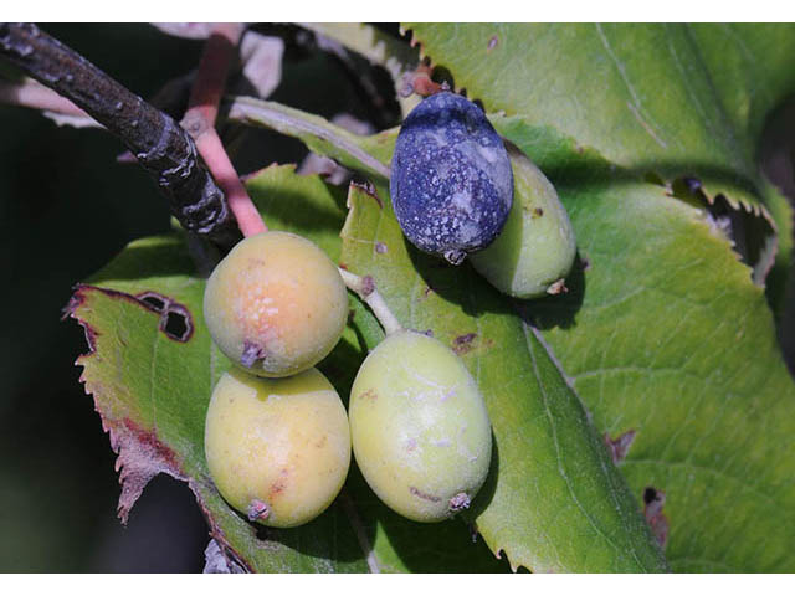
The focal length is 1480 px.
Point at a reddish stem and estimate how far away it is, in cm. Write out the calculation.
Pixel: (208, 117)
Opposite edges: (215, 25), (245, 234)
Size in pixels = √((245 − 215)² + (234 − 25)²) = 211 px
Physical size ≈ 1.5 cm
Depth = focal length × physical size ÷ size in pixels = 1480 × 1.5 ÷ 211 = 10.5 cm
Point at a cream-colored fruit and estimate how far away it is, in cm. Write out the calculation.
Pixel: (419, 426)
Opposite edges: (399, 332), (439, 520)
Size in pixels = √((439 − 399)² + (520 − 332)²) = 192 px
Physical size ≈ 1.2 cm
Depth = focal length × physical size ÷ size in pixels = 1480 × 1.2 ÷ 192 = 9.2 cm
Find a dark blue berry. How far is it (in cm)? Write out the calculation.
Pixel: (450, 178)
Opposite edges: (444, 92), (457, 263)
Size in pixels = √((457 − 444)² + (263 − 92)²) = 171 px
Physical size ≈ 1.1 cm
Depth = focal length × physical size ÷ size in pixels = 1480 × 1.1 ÷ 171 = 9.5 cm
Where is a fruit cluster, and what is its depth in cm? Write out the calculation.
Pixel: (409, 368)
Opposite edges: (249, 517), (509, 148)
Size in pixels = √((509 − 249)² + (517 − 148)²) = 451 px
Physical size ≈ 2.8 cm
Depth = focal length × physical size ÷ size in pixels = 1480 × 2.8 ÷ 451 = 9.2 cm
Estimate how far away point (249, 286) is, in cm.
9.0
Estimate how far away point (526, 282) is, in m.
0.101
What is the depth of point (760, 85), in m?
0.133
